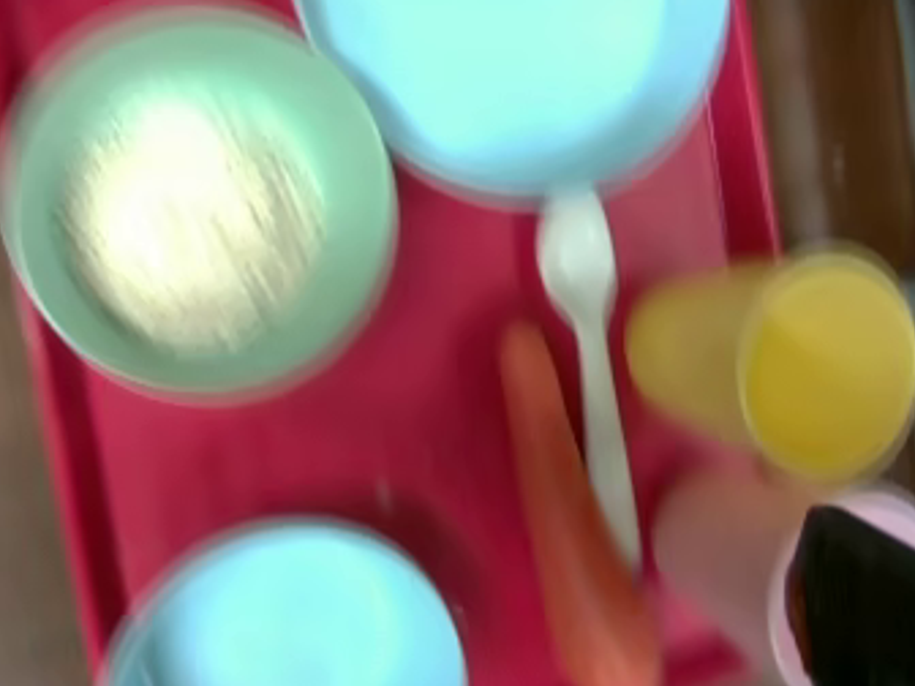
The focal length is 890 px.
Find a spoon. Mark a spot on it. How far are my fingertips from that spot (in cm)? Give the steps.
Where the fingertips would meet: at (362, 550), depth ≈ 9.5 cm
Spoon: at (578, 265), depth ≈ 35.1 cm
Forward = object depth - fingertip depth = 35.1 - 9.5 = 25.6 cm
Right of the fingertips ≈ 8.3 cm
Down from the fingertips ≈ -2.3 cm
Distance = √(forward² + right² + down²) = √(25.6² + 8.3² + (-2.3)²) = 27.0 cm
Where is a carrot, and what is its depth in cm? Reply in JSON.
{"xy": [592, 592], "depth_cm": 32.9}
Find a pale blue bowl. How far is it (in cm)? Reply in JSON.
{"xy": [295, 630], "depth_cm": 32.4}
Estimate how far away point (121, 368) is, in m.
0.266
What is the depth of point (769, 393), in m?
0.333
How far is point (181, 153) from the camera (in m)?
0.304
